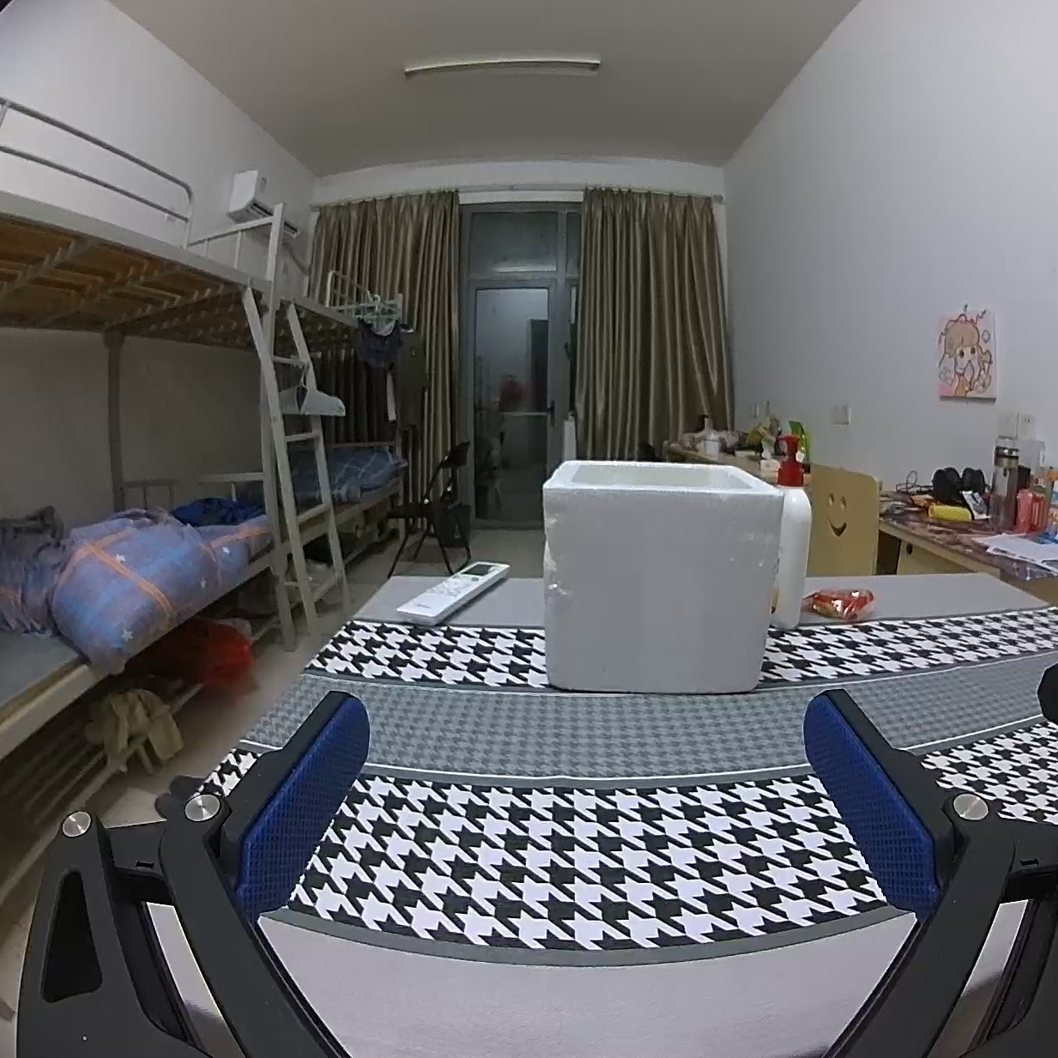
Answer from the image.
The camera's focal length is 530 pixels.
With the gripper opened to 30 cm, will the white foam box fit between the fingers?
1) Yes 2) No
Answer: 1) Yes
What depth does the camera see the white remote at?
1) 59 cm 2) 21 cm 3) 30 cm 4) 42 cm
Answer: 1) 59 cm
